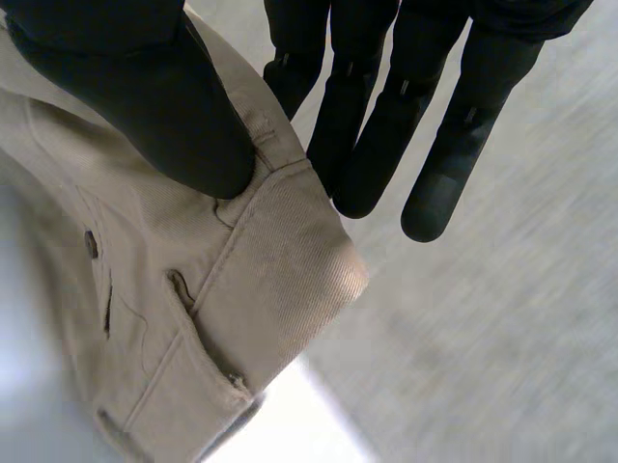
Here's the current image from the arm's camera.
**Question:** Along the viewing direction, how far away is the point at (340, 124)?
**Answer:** Approx. 13.8 centimeters.

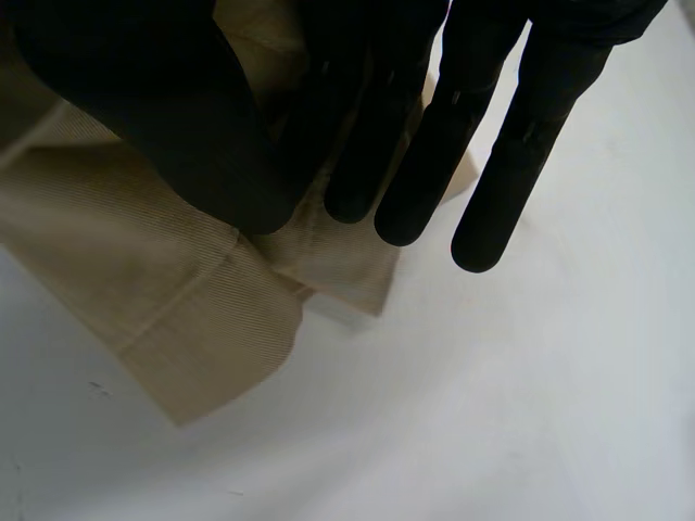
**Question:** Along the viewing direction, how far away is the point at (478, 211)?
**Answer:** Approx. 12.9 centimeters.

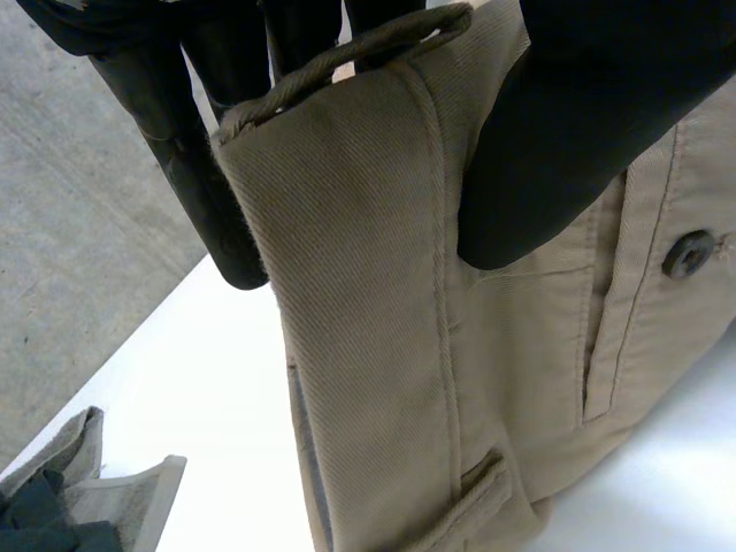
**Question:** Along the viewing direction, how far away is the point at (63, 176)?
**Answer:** Approx. 63.5 centimeters.

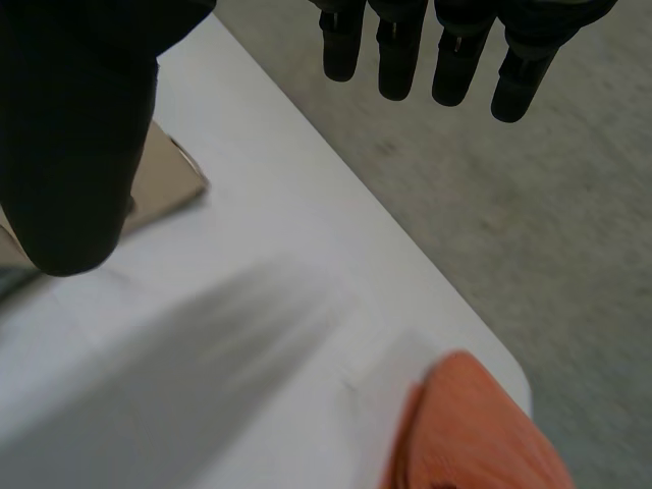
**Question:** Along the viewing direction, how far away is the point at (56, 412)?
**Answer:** Approx. 21.0 centimeters.

